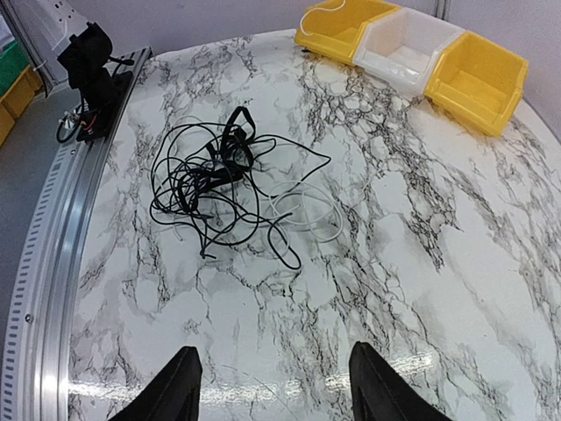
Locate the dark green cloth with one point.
not in frame
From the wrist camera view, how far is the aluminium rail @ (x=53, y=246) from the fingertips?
14.7 inches
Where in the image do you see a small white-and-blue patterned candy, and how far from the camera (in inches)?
no small white-and-blue patterned candy visible
